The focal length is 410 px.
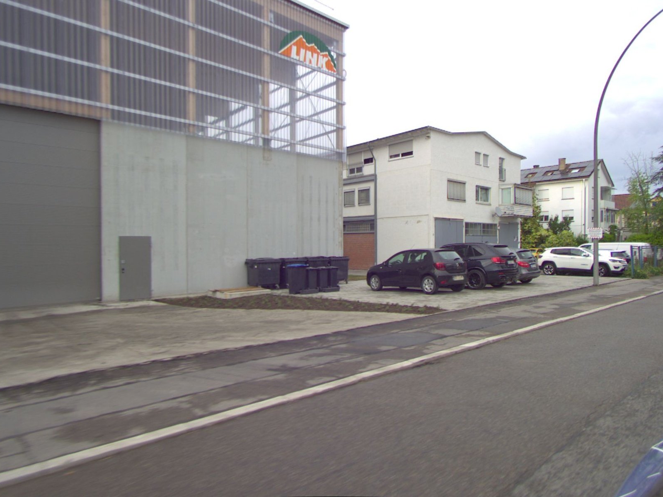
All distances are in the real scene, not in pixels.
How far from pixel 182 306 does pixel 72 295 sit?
140 inches

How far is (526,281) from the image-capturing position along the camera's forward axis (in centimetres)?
1756

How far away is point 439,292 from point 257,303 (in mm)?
5965

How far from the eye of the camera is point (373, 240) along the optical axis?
32584mm

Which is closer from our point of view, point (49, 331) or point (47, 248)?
point (49, 331)

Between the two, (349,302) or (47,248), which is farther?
(47,248)

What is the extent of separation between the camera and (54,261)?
43.7ft

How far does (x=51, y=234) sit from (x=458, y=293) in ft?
43.2

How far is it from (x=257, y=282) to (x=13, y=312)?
782 centimetres

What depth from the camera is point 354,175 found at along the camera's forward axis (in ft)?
111

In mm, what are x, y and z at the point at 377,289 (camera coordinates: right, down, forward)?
(1739, 1501, 15556)

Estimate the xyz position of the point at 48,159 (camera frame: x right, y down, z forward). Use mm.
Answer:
(-9024, -2742, 13154)

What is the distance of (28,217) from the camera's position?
12.9 meters

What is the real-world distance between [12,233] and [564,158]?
60044 millimetres

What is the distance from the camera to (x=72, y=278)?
1362 cm

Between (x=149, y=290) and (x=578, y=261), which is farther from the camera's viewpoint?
(x=578, y=261)

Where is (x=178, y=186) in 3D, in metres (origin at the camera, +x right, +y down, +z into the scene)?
(-5.75, -2.23, 15.53)

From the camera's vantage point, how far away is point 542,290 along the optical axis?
13544 mm

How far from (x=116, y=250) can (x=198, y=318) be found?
5.65 metres

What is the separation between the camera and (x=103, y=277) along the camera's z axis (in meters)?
13.9

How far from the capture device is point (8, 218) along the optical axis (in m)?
12.5

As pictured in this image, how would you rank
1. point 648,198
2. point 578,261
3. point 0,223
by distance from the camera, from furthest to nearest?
point 648,198 > point 578,261 > point 0,223

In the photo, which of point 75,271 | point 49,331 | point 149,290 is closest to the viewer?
point 49,331
